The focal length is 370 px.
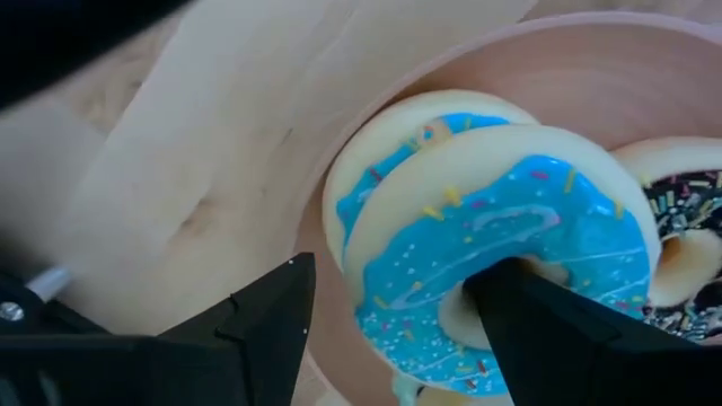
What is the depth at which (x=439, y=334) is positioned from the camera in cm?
9.8

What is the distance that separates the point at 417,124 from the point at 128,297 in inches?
6.57

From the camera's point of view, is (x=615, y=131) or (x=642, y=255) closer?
(x=642, y=255)

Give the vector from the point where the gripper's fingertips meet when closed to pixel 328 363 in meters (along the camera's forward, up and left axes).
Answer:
(0.069, -0.058, 0.027)

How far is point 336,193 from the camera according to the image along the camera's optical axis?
0.12 meters

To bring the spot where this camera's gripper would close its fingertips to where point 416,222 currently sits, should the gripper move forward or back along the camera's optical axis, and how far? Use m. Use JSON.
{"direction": "back", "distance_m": 0.028}

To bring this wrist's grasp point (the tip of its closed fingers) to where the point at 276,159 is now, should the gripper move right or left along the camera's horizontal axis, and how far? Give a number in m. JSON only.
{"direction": "left", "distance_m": 0.045}

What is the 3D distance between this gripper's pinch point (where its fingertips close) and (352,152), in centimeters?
3.9

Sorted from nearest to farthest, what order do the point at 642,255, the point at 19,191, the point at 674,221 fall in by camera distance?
the point at 642,255 → the point at 674,221 → the point at 19,191

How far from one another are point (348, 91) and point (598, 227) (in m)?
0.09

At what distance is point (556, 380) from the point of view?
68mm

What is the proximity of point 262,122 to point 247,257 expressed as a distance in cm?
6.3

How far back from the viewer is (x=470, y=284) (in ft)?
0.33

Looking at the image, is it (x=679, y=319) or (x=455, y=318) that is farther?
(x=679, y=319)

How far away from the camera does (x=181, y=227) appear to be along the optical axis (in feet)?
0.53

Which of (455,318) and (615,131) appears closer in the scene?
(455,318)

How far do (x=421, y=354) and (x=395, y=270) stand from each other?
30mm

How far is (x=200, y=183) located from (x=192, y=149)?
0.01 metres

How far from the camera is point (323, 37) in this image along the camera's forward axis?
12.6 cm

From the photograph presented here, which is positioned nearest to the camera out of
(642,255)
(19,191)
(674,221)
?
(642,255)

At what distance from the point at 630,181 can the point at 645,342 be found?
0.140 ft

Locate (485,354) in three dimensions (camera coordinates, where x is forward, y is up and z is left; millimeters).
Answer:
(102, -42, -34)

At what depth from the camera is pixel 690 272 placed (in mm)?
120

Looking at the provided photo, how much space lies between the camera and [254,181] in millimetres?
151

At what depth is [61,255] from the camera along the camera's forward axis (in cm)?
17.1

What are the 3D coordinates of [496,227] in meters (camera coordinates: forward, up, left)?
(0.081, -0.004, -0.030)

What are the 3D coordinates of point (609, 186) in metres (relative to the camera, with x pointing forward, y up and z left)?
(0.080, 0.004, -0.054)
